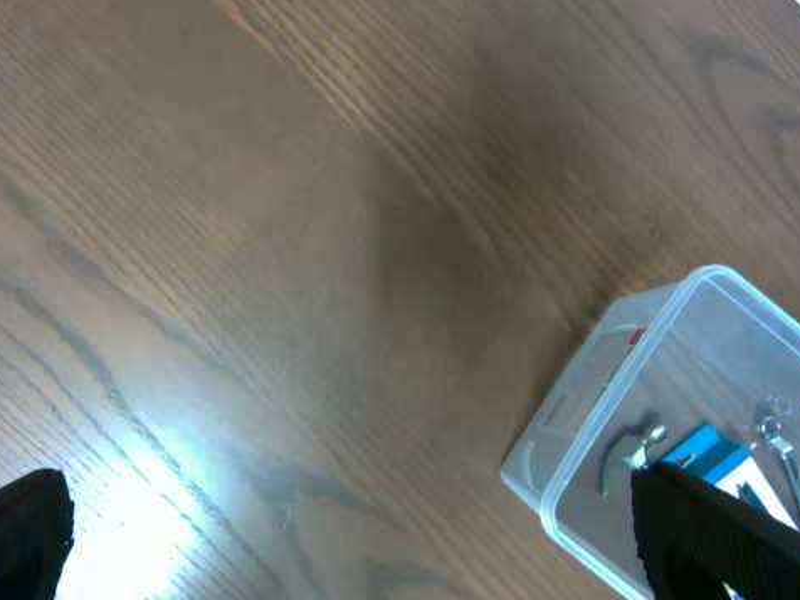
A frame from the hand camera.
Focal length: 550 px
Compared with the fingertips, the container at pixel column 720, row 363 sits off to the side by 265 mm right.
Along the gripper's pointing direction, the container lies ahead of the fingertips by 277 mm.
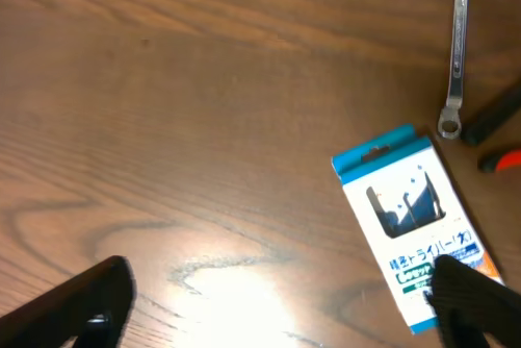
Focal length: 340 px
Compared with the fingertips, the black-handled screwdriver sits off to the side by 189 mm right.
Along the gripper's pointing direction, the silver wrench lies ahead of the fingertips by 195 mm.
